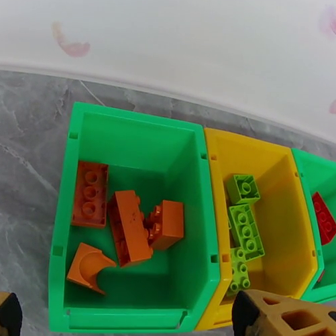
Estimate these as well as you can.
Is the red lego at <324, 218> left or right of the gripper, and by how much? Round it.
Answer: That's 25 centimetres to the right.
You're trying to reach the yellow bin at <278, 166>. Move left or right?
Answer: Hmm, right.
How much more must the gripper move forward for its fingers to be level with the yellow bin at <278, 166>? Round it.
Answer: Close to 20 centimetres.
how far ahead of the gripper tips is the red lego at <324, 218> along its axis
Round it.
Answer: It's 17 centimetres.
